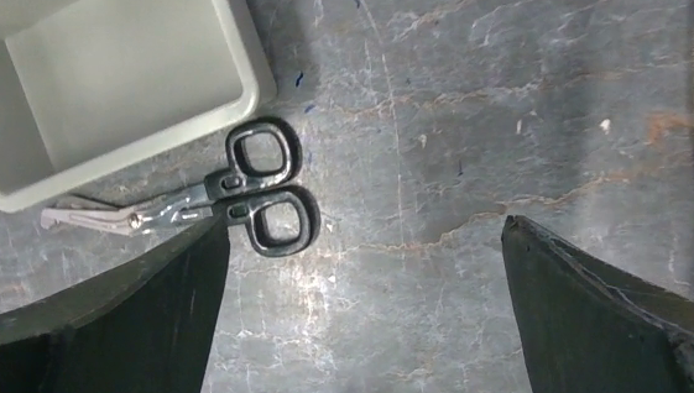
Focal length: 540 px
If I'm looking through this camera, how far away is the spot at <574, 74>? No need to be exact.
I'd estimate 8 inches.

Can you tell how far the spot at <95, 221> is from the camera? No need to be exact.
Somewhere near 11 inches.

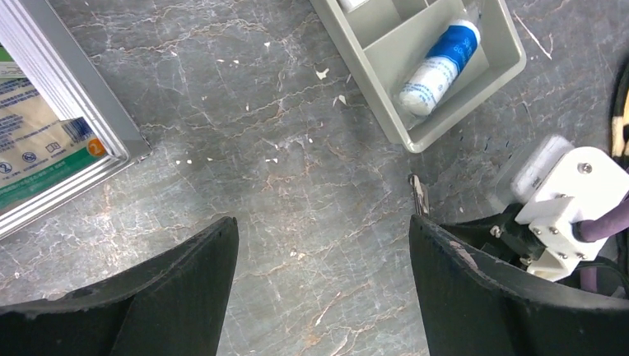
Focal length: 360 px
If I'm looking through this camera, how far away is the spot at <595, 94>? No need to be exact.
I'd estimate 15 inches.

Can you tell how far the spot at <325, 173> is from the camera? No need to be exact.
Somewhere near 11 inches.

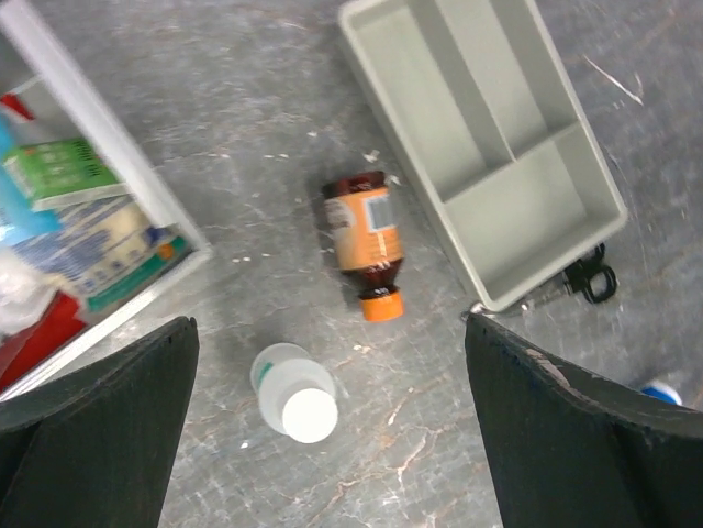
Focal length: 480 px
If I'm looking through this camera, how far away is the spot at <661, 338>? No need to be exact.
I'd estimate 17 inches.

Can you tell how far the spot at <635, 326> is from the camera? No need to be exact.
Somewhere near 17 inches.

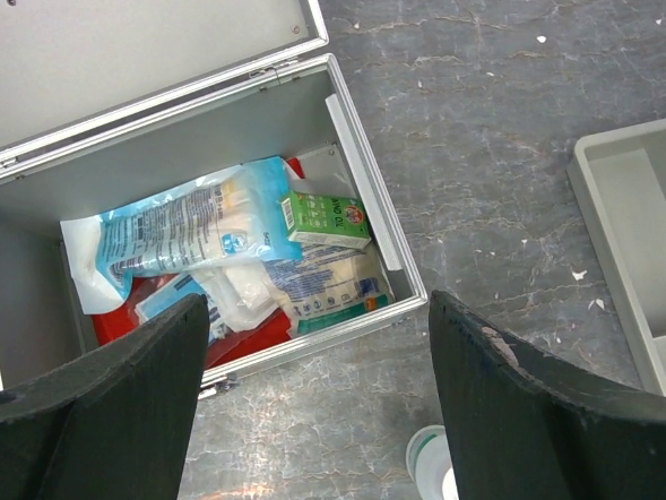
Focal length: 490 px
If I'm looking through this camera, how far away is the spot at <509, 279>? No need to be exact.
I'd estimate 15 inches.

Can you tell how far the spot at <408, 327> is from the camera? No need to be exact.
Somewhere near 15 inches.

